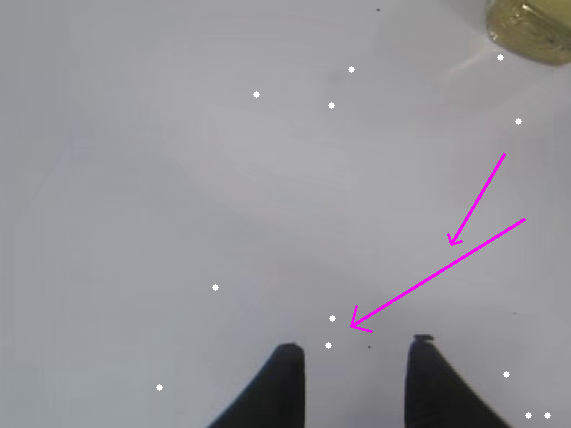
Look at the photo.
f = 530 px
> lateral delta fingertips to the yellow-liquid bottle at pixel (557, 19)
Looks like 10.0 cm to the right.
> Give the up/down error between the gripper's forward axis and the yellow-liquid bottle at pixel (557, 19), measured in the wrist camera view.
Around 8.0 cm up, I think.
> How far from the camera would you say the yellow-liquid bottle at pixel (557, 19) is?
Maybe 26.3 cm.
